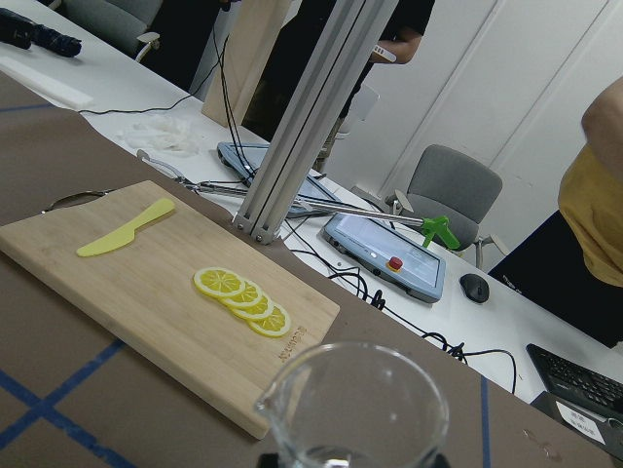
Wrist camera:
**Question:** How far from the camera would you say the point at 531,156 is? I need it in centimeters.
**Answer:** ~231.2 centimeters

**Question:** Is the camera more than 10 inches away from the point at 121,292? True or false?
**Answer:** true

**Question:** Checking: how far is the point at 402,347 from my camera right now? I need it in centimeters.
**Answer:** ~62.4 centimeters

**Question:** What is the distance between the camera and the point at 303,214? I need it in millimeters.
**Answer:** ~1040 millimeters

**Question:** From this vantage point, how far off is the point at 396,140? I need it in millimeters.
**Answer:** ~2471 millimeters

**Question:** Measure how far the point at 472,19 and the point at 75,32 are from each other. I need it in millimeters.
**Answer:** ~1739 millimeters

